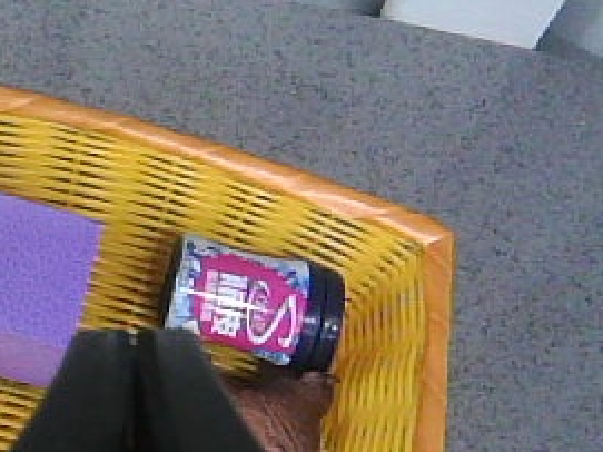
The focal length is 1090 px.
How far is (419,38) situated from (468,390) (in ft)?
0.72

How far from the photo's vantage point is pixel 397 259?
529mm

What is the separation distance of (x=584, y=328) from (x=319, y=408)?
171mm

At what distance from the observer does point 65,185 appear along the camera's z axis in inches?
20.05

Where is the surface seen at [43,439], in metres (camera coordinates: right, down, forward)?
(-0.020, 0.017, 0.086)

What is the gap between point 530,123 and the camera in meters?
0.66

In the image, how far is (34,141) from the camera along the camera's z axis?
1.624 ft

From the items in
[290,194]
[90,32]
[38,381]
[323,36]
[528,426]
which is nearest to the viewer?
[38,381]

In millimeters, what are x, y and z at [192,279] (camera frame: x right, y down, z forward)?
(-48, 24, 488)

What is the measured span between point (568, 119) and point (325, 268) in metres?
0.23

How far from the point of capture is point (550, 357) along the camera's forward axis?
58.3 cm

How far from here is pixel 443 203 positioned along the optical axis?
614mm

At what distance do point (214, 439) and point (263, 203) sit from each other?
0.43m

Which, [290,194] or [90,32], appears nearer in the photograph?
[290,194]

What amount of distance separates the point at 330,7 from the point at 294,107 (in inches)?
3.77

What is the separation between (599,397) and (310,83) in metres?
0.22

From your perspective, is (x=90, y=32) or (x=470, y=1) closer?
(x=90, y=32)

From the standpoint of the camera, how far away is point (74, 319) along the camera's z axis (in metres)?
0.45

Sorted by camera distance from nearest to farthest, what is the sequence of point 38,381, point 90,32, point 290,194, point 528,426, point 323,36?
point 38,381, point 290,194, point 528,426, point 90,32, point 323,36

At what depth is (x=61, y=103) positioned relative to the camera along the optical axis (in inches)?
19.38

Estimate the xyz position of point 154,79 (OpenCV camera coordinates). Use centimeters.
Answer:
(-8.0, -8.1, 59.9)

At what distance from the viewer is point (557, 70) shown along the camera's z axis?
2.256ft

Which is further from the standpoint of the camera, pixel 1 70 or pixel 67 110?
pixel 1 70
